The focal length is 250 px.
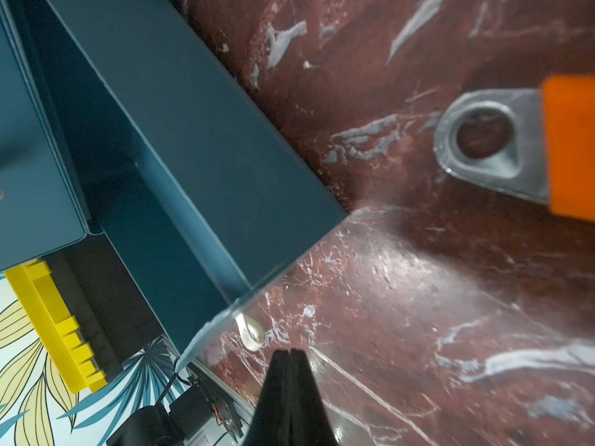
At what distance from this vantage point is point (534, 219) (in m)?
0.07

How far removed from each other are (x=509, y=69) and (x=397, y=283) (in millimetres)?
79

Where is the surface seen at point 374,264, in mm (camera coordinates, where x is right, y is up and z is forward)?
(36, -18, 119)

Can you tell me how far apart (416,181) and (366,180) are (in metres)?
0.02

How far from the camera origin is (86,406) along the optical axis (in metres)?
0.58

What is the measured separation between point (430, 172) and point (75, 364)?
24.22 inches

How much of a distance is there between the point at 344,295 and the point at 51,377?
75.8cm

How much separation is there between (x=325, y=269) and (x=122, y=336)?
1.741 ft

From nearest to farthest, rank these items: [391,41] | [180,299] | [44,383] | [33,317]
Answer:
[391,41], [180,299], [33,317], [44,383]

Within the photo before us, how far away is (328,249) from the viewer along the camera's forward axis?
0.14m

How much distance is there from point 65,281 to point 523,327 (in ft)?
1.98

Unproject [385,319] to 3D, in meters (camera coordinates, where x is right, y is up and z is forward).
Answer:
(0.043, -0.045, 0.127)

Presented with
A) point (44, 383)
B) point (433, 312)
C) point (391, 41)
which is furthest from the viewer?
point (44, 383)

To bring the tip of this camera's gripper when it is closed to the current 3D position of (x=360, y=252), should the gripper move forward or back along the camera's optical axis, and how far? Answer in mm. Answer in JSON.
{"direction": "forward", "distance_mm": 26}

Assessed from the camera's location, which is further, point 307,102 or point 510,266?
point 307,102

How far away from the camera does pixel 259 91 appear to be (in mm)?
127

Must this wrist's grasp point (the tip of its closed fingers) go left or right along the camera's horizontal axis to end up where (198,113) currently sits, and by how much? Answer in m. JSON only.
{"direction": "left", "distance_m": 0.038}

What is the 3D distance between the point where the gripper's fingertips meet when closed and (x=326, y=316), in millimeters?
65

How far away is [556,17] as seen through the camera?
0.06m

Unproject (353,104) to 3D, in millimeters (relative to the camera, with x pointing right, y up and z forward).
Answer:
(21, 43, 98)

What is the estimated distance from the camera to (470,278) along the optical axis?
0.305ft

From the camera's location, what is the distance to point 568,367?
0.274ft

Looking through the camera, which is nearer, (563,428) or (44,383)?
(563,428)

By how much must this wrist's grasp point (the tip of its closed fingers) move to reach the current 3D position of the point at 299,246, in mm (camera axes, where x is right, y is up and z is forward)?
(4, 41, 0)

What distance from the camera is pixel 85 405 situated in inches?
22.77

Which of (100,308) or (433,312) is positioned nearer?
(433,312)

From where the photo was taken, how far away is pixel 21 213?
0.538 ft
